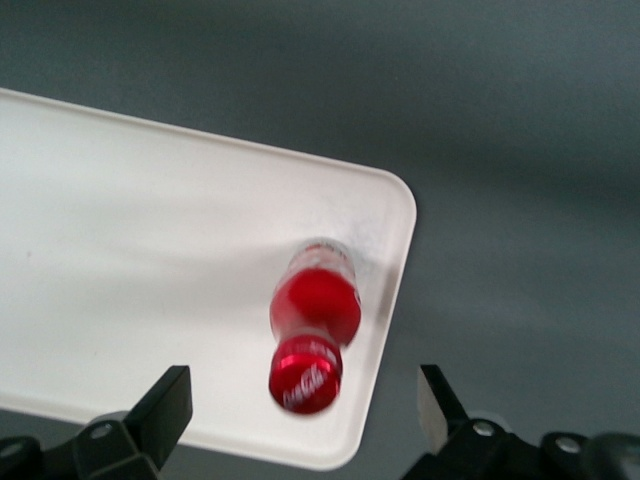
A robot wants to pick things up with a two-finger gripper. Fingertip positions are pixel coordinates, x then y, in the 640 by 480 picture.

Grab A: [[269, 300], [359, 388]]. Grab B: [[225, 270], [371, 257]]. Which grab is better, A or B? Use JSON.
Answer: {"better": "A", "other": "misses"}

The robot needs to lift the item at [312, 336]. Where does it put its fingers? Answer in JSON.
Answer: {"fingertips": [[252, 345], [366, 354]]}

